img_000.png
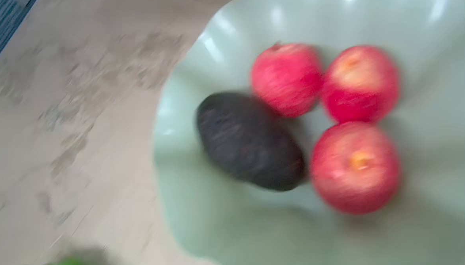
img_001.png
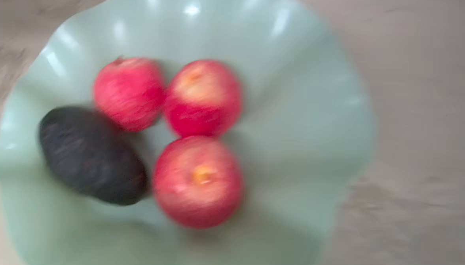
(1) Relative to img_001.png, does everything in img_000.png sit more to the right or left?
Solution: right
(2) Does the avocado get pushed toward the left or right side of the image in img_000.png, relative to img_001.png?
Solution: right
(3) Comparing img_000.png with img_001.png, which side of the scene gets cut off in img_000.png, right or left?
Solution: right
